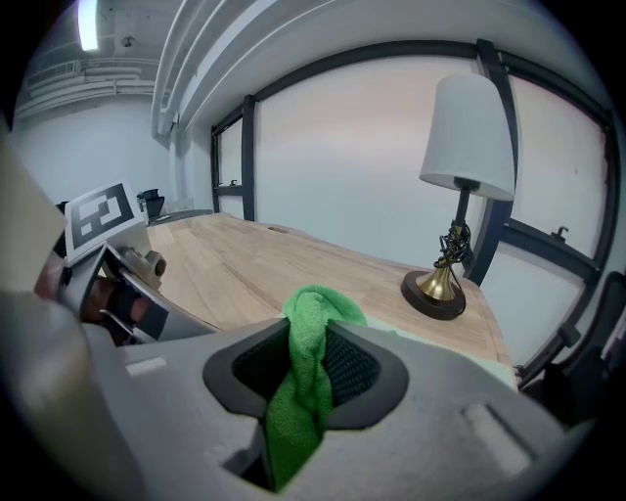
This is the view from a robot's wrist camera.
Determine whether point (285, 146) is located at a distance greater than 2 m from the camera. no
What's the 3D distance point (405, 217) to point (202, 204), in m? 2.257 m
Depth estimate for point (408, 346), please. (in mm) Its depth is about 58 mm.
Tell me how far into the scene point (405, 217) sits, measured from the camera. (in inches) Depth: 25.2 in.
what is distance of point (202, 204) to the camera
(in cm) About 172.5 cm from the camera.
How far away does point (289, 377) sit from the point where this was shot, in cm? Approximately 8.8 cm.
